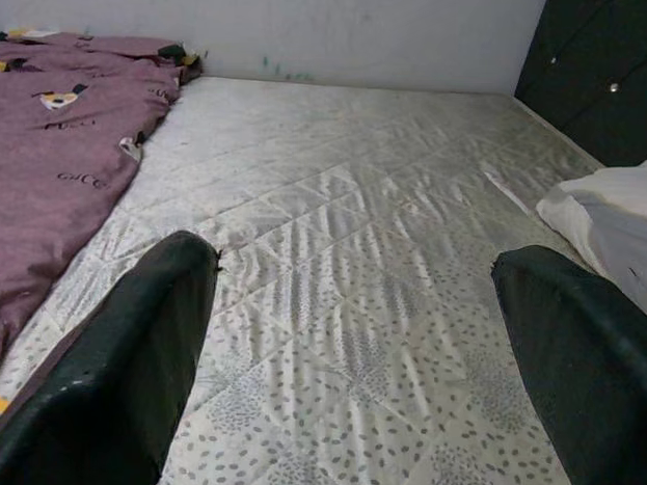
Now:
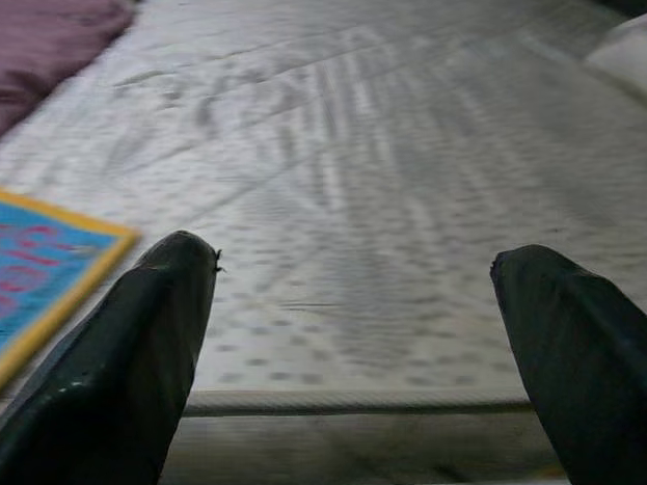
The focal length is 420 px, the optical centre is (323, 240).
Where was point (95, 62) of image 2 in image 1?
[104, 228]
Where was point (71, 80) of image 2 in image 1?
[83, 252]
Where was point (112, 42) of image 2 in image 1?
[120, 199]
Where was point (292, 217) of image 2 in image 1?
[254, 422]
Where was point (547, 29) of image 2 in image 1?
[507, 161]
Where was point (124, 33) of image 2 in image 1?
[131, 186]
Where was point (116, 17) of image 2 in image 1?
[125, 170]
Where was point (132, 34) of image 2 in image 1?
[138, 187]
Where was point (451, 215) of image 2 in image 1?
[386, 416]
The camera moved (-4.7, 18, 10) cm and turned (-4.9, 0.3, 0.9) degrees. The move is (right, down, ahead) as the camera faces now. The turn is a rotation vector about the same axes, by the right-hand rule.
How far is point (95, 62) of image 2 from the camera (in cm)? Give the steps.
In image 1: (104, 228)
Lens distortion: small
Corrected for the turn = (104, 228) rotated by (4.9, -0.3, -0.9) degrees = (99, 195)
Shift in y = 195 − 62 = 133 px
Pixels from centre = 195 − 240 = -45 px
Depth = (focal length × move down − pixels from centre × move ahead) ÷ shift = (420 × 18 − (-45) × 10) ÷ 133 = (7560 − (-450)) ÷ 133 = 8010 ÷ 133 = 60.2 cm
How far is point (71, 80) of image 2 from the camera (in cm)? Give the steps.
In image 1: (83, 252)
Lens distortion: small
Corrected for the turn = (83, 252) rotated by (4.9, -0.3, -0.9) degrees = (80, 220)
Shift in y = 220 − 80 = 140 px
Pixels from centre = 220 − 240 = -20 px
Depth = (focal length × move down − pixels from centre × move ahead) ÷ shift = (420 × 18 − (-20) × 10) ÷ 140 = (7560 − (-200)) ÷ 140 = 7760 ÷ 140 = 55.4 cm
